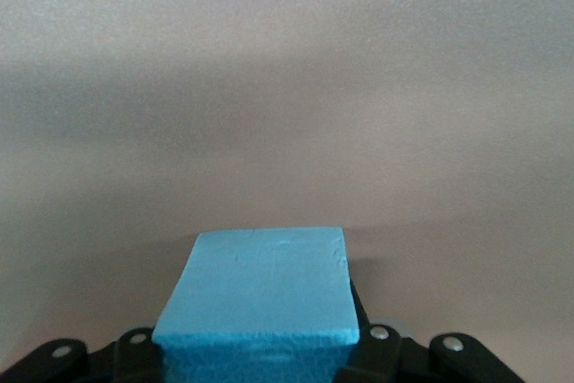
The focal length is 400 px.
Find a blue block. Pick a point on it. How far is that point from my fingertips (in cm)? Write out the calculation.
Where the fingertips would meet: pixel (269, 294), depth: about 16.4 cm
Blue block: pixel (258, 317), depth: about 11.5 cm
Ahead = object depth - fingertip depth = 11.5 - 16.4 = -4.9 cm
Right of the fingertips: about 0.0 cm
Down from the fingertips: about -1.1 cm
Straight-line distance = sqrt(ahead^2 + right^2 + down^2) = sqrt((-4.9)^2 + 0.0^2 + (-1.1)^2) = 5.0 cm
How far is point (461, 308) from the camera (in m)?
0.173
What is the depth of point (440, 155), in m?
0.149
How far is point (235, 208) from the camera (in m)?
0.159
